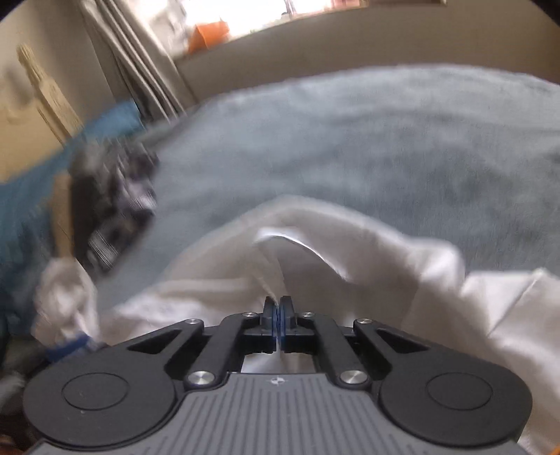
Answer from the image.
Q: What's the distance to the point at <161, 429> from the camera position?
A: Approx. 38 mm.
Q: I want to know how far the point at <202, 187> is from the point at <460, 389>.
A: Approx. 344 mm.
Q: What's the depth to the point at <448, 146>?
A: Approx. 231 mm.
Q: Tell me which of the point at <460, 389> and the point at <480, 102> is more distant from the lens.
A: The point at <480, 102>.
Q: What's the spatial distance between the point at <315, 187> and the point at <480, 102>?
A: Approx. 305 mm.
